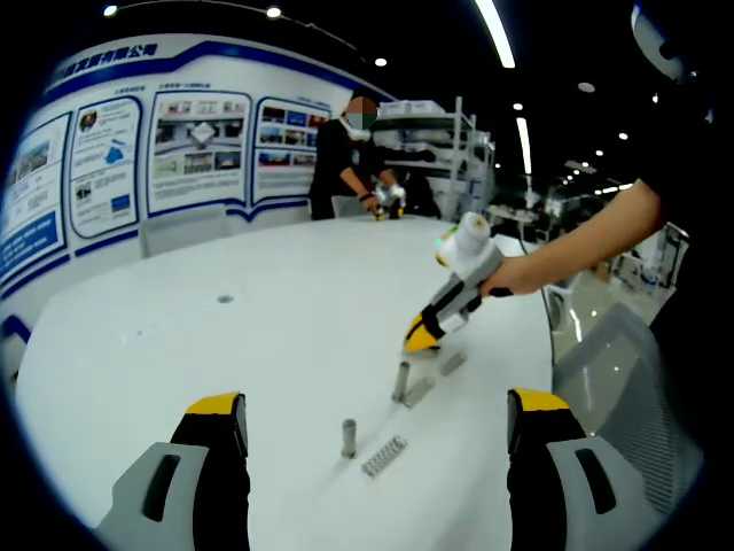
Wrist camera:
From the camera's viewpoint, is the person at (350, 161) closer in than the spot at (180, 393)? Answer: No
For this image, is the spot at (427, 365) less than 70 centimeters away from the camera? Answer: Yes
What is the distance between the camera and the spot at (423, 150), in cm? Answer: Roughly 218.5 centimeters.
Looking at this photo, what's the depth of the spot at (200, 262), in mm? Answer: Looks like 630 millimeters.
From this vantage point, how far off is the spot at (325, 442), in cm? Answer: Roughly 20.7 centimeters from the viewpoint.
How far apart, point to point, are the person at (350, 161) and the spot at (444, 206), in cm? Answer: 137.9 centimeters or so.
